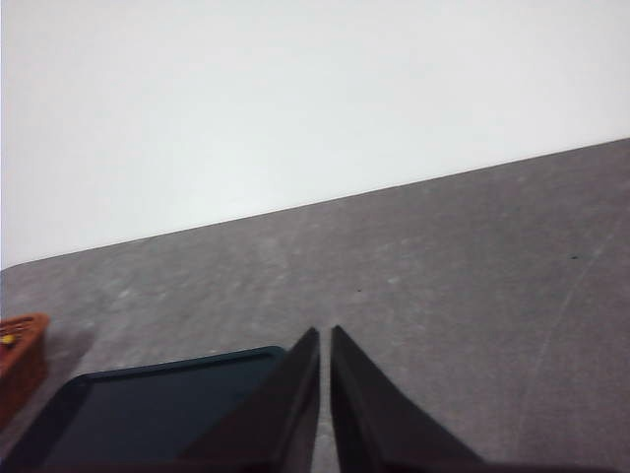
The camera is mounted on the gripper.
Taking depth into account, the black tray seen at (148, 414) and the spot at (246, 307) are 162 mm apart.
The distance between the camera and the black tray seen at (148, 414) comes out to 422 mm.
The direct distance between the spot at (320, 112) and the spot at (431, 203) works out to 228 mm.
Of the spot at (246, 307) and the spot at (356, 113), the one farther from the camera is the spot at (356, 113).
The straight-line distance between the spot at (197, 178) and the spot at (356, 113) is 307 mm.
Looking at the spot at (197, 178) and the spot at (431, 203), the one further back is the spot at (197, 178).
